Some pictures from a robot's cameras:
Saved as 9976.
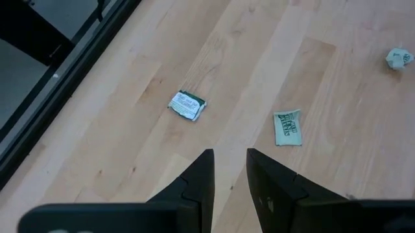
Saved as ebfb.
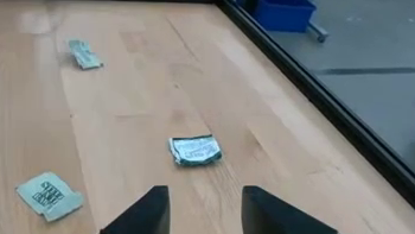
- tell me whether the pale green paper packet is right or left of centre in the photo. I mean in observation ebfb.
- Left.
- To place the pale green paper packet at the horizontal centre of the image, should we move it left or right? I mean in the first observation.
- Left.
